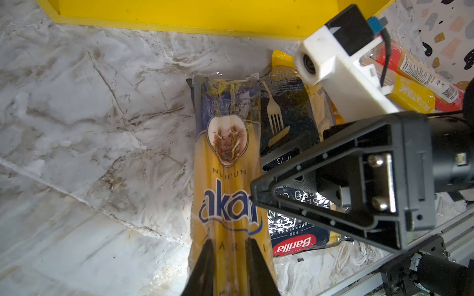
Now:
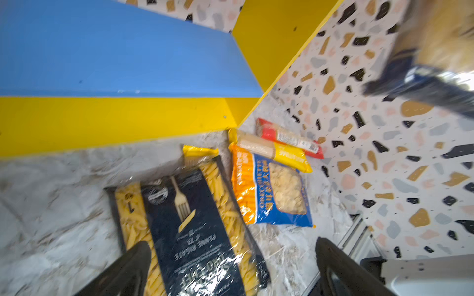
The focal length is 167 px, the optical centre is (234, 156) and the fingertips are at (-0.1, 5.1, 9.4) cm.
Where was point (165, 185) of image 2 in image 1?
[257, 89]
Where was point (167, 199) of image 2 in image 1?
[259, 105]
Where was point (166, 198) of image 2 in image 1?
[257, 103]
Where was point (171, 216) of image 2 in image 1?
[261, 126]
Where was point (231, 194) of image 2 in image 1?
[333, 121]
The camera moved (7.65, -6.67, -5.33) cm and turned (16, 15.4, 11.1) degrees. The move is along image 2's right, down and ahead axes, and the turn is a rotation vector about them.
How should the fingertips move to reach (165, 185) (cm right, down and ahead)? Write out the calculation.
Same point in image 1: (257, 89)
Lens distortion: small, but non-square pixels can throw off triangulation
Depth by eye ≈ 29.0 cm
Right of the camera ≈ -11.9 cm
Down from the camera ≈ 4.8 cm
From the fingertips = (right, down, depth) - fingertips = (-11.9, 4.8, 29.0) - (-0.1, 5.1, 9.4) = (-11.8, -0.3, 19.6) cm
Between the fingers? no
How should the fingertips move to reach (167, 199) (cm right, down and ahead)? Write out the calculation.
Same point in image 1: (259, 105)
Lens distortion: small, but non-square pixels can throw off triangulation
Depth by eye ≈ 27.7 cm
Right of the camera ≈ -11.0 cm
Down from the camera ≈ 6.8 cm
From the fingertips = (right, down, depth) - fingertips = (-11.0, 6.8, 27.7) - (-0.1, 5.1, 9.4) = (-10.9, 1.7, 18.3) cm
Between the fingers? no
